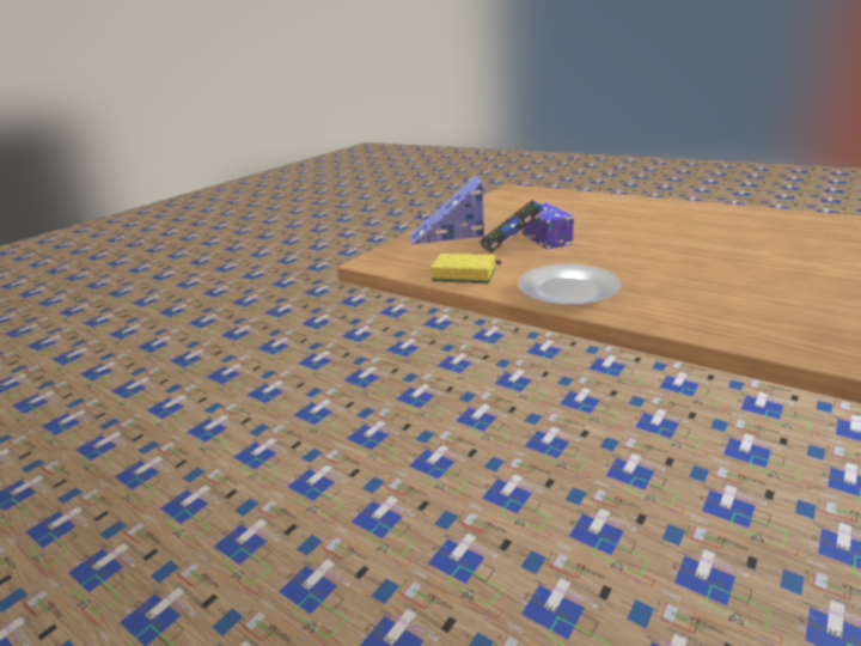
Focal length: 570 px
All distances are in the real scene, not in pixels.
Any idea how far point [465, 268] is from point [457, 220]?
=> Approximately 23.1 cm.
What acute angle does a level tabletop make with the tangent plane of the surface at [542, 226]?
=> Approximately 90°.
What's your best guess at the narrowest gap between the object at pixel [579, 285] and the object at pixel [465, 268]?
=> Approximately 5.3 cm.
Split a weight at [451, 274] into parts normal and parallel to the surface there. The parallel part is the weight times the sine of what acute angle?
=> Approximately 89°.
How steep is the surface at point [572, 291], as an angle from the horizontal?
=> Approximately 0°.
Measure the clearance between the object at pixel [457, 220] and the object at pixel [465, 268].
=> Approximately 14.6 cm.
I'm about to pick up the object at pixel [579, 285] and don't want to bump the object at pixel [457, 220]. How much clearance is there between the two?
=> Approximately 23.5 cm.
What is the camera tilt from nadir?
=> Approximately 63°.
